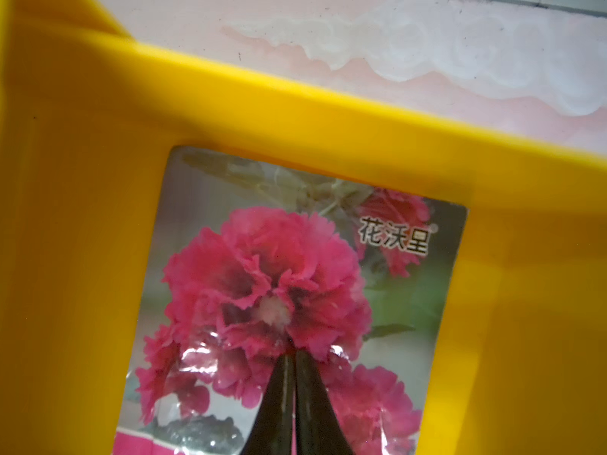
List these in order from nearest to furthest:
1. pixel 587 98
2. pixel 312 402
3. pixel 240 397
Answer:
pixel 312 402
pixel 240 397
pixel 587 98

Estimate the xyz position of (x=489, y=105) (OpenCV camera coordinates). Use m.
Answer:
(0.170, -0.105, 0.242)

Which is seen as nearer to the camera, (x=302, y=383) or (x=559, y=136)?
(x=302, y=383)

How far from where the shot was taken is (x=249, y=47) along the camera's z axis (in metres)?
0.252

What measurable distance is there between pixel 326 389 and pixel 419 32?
293 mm

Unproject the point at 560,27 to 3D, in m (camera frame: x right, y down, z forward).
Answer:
(0.231, -0.167, 0.238)

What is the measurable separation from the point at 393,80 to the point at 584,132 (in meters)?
0.171

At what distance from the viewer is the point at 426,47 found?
0.244 m

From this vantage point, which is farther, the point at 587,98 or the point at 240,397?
the point at 587,98

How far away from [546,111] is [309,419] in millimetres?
311

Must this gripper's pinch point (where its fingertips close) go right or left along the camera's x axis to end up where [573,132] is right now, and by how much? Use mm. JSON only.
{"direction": "right", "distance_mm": 244}

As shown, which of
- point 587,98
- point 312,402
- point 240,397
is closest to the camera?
point 312,402

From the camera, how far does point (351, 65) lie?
0.813 ft

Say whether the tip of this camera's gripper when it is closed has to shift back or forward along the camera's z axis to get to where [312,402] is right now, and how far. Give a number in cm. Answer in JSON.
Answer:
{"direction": "back", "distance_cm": 1.9}

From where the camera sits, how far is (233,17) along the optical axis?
0.253 metres

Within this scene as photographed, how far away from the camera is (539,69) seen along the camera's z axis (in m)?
0.239

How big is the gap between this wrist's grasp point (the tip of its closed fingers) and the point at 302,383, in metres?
0.013

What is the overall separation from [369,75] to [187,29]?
0.192 metres

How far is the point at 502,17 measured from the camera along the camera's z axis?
0.789ft

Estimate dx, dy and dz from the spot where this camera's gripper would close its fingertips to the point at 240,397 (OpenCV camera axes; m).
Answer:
(-0.029, 0.033, 0.036)

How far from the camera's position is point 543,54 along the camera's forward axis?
23.9 centimetres

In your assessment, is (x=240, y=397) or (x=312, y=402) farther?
(x=240, y=397)

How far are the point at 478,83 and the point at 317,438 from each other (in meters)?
0.294

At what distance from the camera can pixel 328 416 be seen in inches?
2.84

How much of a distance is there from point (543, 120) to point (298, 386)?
0.989ft

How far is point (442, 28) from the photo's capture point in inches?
9.58

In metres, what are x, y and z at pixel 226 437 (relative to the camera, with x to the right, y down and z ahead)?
(-0.041, 0.103, 0.133)
